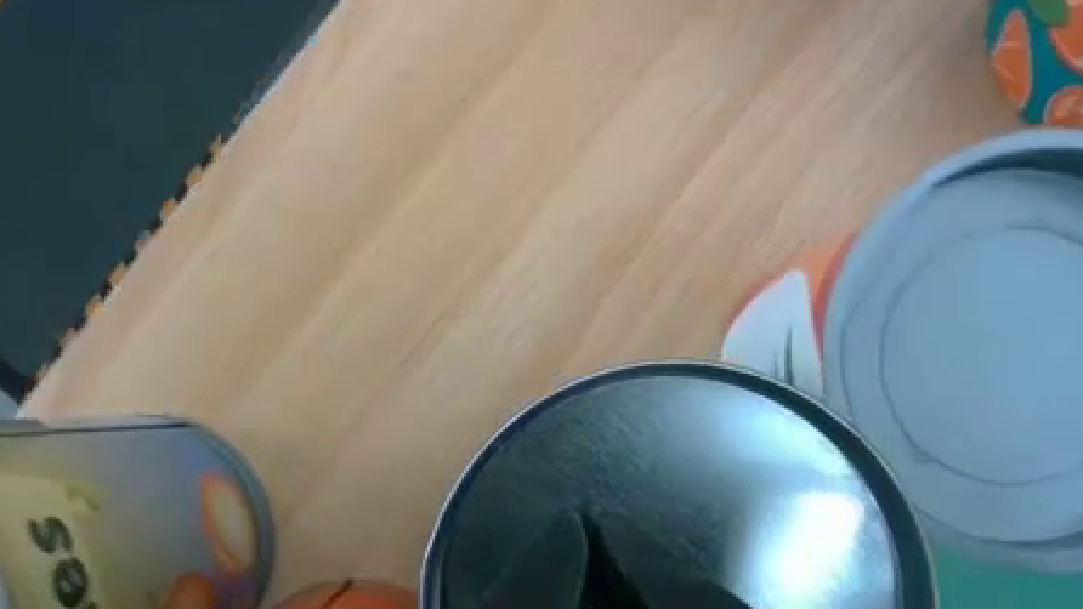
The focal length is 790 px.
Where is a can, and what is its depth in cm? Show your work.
Pixel: (683, 445)
Endpoints: (453, 492), (925, 547)
Apparent span = √((925 - 453)² + (547 - 492)²) = 475 px
Actual span ≈ 7.2 cm
Distance = focal length · actual span / apparent span = 790 · 7.2 / 475 = 12.0 cm
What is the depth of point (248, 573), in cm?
18.5
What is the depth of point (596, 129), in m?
0.198
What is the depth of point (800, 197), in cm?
19.6
